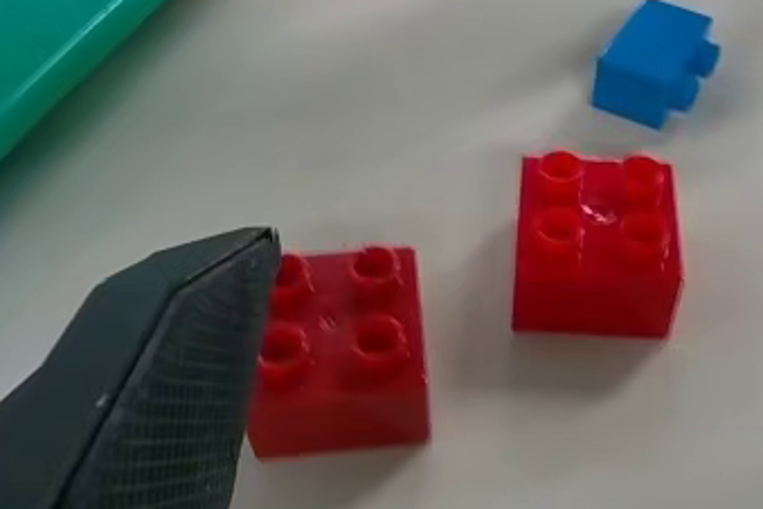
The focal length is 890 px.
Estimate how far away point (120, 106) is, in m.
0.225
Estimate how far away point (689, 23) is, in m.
0.231
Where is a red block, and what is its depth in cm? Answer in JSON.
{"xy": [597, 239], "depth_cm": 17.4}
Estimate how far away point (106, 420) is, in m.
0.062
